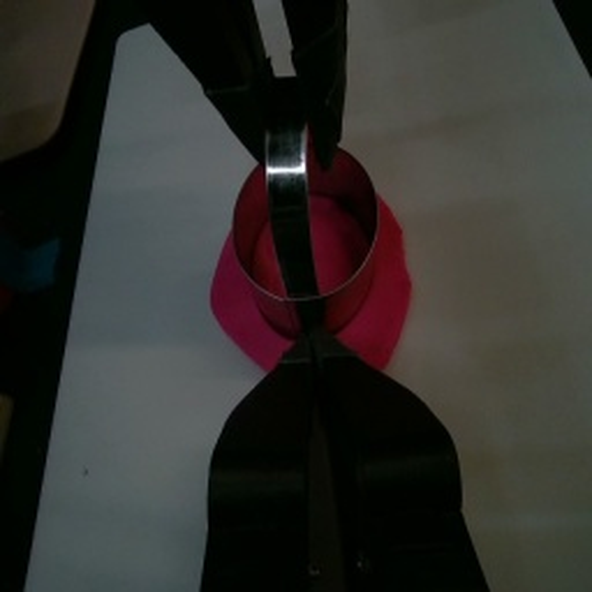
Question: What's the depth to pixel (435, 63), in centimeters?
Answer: 19.3 cm

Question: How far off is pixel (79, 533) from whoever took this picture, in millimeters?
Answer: 148 mm

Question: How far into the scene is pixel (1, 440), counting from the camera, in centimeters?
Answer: 16.6 cm

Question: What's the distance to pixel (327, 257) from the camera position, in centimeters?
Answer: 16.1 cm

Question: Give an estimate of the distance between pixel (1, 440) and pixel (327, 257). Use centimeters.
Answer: 16.4 cm

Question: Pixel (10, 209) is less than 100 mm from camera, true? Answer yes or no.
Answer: No

